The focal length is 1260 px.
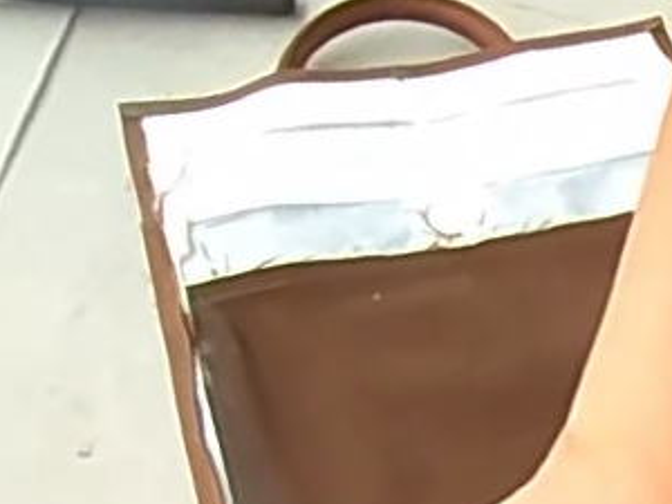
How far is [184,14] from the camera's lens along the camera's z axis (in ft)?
1.823

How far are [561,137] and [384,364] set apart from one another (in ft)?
0.441

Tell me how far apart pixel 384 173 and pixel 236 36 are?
0.372ft

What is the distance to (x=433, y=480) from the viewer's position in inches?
15.36

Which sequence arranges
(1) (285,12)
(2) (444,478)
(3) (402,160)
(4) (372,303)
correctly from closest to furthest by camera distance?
(2) (444,478) < (4) (372,303) < (3) (402,160) < (1) (285,12)

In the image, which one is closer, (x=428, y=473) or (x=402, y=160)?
(x=428, y=473)

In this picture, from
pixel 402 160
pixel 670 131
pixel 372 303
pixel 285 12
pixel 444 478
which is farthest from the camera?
pixel 285 12

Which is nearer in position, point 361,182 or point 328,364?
point 328,364

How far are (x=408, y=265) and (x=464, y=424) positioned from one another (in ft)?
0.238

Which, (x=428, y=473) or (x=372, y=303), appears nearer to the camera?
(x=428, y=473)

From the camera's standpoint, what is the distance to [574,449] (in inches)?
12.83

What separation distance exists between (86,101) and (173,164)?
6.0 centimetres

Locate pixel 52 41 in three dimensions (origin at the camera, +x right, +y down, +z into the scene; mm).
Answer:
(-123, -91, 542)

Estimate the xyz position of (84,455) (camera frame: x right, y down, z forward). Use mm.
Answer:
(-80, 65, 398)

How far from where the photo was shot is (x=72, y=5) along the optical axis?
0.552 m

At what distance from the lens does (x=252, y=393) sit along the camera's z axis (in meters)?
0.405

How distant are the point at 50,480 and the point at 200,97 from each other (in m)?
0.182

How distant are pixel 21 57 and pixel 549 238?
0.239 m

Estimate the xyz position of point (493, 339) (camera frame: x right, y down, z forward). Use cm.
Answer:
(5.4, 3.0, 42.8)

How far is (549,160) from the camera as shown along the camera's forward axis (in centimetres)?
49.3

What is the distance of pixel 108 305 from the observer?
44.2 cm

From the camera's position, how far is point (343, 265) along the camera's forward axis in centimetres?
45.0

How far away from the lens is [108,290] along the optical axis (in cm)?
44.7
